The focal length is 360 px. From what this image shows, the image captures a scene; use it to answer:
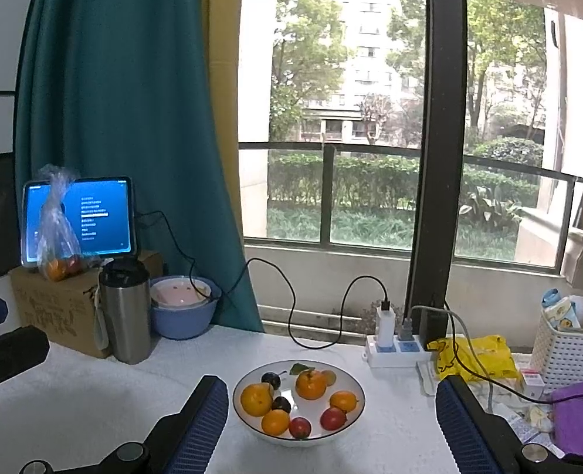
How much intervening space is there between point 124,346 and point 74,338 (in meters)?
0.117

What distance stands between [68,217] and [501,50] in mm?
952

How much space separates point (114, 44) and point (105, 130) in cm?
18.7

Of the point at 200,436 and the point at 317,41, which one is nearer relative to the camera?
the point at 200,436

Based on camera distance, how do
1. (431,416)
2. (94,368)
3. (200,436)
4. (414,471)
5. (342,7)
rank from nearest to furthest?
(200,436) → (414,471) → (431,416) → (94,368) → (342,7)

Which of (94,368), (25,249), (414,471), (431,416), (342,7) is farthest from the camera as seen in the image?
(342,7)

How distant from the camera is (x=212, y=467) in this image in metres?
0.348

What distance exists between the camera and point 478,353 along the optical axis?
47.2cm

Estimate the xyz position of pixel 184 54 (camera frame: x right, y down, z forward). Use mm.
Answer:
(-181, -302, 524)

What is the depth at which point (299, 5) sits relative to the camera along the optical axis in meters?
0.674

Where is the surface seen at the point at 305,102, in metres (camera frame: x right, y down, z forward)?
(0.026, -0.295, 0.751)

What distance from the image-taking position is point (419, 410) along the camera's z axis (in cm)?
44.1

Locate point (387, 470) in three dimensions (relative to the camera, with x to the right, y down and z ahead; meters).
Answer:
(0.105, 0.265, 0.339)

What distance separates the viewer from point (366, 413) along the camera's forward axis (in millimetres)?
446

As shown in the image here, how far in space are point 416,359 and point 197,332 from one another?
39.6cm

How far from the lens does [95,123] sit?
2.181 feet

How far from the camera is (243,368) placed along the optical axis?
0.558 meters

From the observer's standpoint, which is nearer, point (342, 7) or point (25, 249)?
point (25, 249)

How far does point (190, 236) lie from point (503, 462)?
0.712 meters

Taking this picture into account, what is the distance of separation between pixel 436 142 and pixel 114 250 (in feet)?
2.100

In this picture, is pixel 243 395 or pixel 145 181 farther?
pixel 145 181

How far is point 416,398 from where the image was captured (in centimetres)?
47.1

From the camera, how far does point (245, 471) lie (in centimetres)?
34.6
